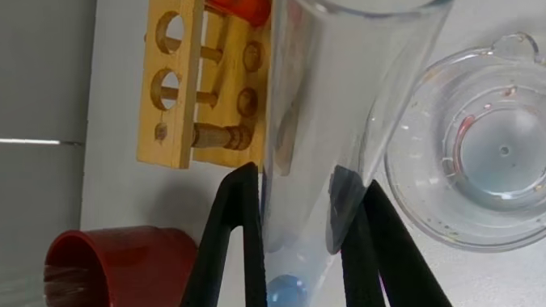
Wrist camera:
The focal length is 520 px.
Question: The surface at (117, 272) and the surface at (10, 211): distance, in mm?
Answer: around 181 mm

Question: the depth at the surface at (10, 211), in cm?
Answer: around 44.0 cm

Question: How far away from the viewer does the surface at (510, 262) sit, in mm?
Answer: around 260 mm

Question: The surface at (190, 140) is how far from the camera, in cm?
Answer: around 28.3 cm

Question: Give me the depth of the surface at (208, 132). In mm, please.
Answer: around 308 mm

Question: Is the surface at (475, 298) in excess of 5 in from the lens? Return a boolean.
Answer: true

